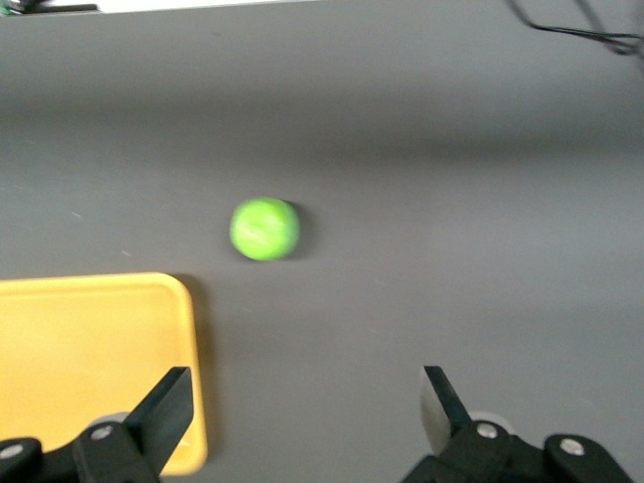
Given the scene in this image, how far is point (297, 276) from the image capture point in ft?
1.610

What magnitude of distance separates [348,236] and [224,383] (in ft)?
0.827

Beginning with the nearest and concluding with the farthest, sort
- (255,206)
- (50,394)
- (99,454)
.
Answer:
(99,454) < (255,206) < (50,394)

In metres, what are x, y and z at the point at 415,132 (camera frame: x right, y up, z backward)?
(0.108, 0.133, -0.466)

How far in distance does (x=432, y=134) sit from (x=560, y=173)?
16.3 centimetres

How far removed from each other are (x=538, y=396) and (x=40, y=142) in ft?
2.331

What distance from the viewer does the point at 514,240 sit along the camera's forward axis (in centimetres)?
47.6

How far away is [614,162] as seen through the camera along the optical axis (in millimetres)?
462

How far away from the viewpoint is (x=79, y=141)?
48.1 centimetres

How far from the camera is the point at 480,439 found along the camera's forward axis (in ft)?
0.327

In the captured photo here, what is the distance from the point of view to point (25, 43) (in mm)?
472

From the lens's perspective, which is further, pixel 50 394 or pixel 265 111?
pixel 50 394

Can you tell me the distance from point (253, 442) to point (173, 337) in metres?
0.176

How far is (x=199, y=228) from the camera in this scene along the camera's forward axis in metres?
0.488

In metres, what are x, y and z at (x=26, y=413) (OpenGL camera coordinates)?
(-0.402, -0.229, -0.521)

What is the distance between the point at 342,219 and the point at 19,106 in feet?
1.395

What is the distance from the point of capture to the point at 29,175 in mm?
488

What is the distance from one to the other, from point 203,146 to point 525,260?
421 mm

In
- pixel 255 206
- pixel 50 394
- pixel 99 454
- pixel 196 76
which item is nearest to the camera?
pixel 99 454

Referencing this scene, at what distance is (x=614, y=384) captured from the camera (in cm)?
49.3

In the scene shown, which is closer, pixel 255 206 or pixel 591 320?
pixel 255 206

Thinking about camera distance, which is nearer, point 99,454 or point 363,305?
point 99,454

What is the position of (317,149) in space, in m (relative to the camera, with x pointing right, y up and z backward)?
(-0.009, 0.113, -0.472)
